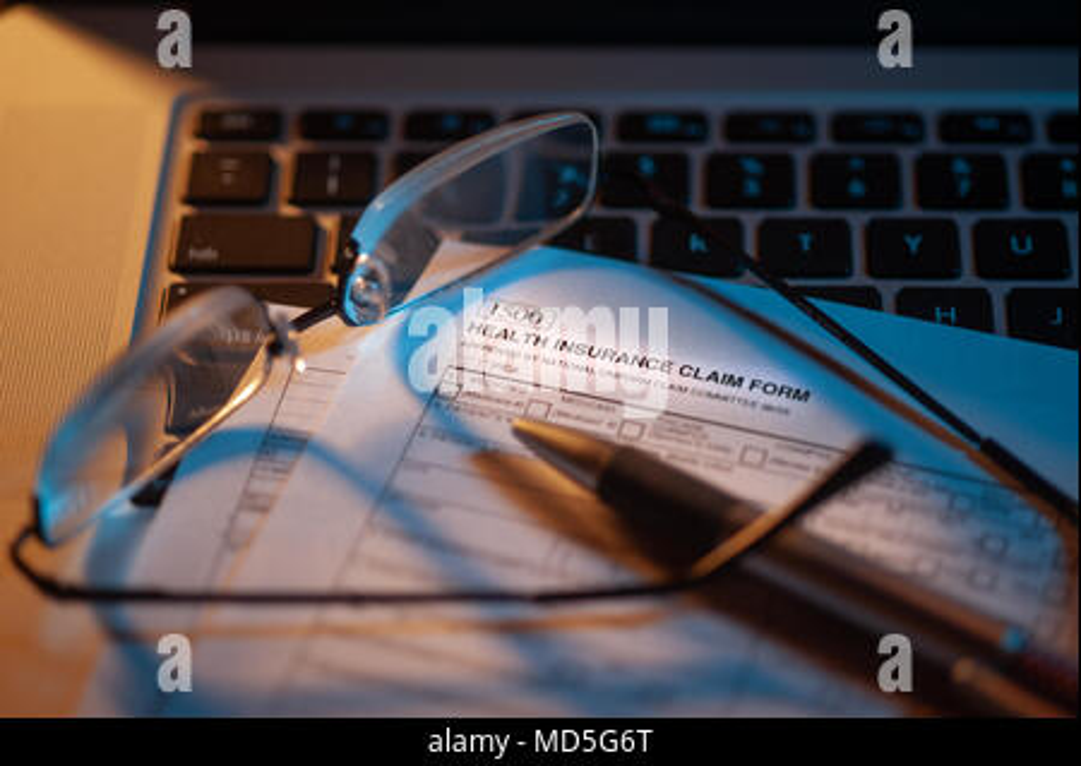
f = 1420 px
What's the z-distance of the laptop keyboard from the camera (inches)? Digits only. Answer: 10.1
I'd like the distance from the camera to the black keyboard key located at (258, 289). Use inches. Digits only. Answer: 9.8
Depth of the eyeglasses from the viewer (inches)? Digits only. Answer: 9.6
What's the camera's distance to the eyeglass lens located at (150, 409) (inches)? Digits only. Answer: 8.9
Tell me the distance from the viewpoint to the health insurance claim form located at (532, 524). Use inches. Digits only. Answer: 8.7
